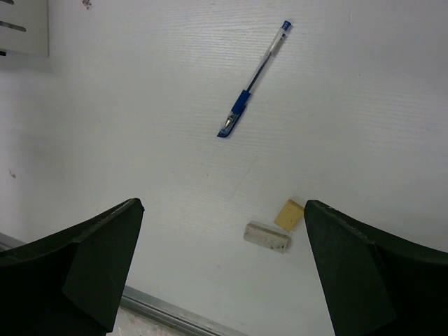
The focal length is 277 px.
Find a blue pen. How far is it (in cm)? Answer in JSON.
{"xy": [252, 80], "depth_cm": 31.6}
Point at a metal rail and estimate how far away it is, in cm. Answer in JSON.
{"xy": [168, 315], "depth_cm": 43.6}
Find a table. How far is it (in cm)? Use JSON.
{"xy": [224, 206], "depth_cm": 36.1}
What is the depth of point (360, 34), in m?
0.269
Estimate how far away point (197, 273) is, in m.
0.398
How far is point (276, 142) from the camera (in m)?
0.321
